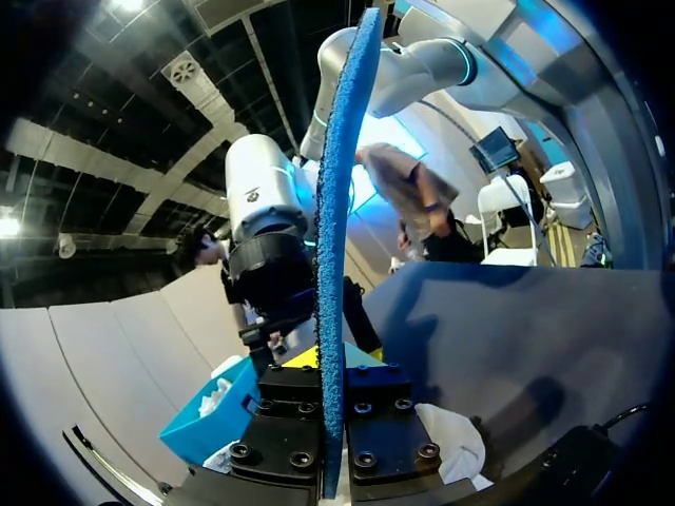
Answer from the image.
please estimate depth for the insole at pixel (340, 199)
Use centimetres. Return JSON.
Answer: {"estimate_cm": 5.8}
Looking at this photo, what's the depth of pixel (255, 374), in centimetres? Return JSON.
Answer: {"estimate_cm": 52.1}
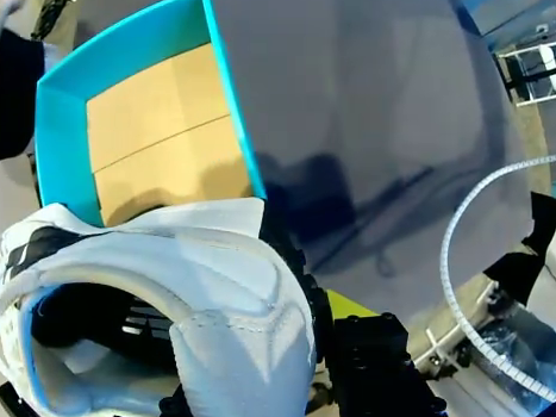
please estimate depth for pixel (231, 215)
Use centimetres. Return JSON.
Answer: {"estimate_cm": 11.5}
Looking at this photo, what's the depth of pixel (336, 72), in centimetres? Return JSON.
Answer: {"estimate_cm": 37.2}
